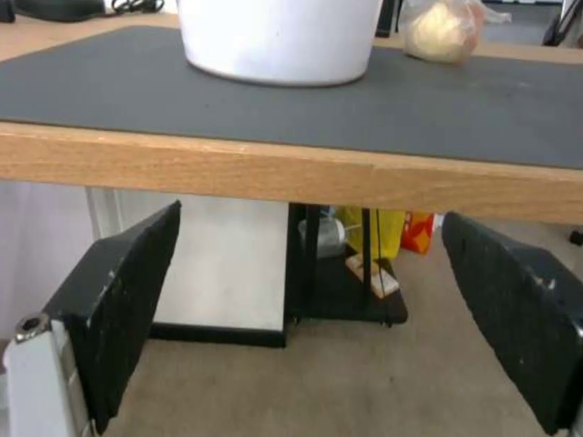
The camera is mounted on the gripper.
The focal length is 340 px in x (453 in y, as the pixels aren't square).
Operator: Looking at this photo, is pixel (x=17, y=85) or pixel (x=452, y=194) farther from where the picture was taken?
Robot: Pixel (x=17, y=85)
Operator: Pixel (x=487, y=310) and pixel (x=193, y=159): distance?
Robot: 16.1 cm
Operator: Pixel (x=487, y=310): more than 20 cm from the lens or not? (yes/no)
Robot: No
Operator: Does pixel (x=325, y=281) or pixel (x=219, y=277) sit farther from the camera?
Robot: Pixel (x=325, y=281)
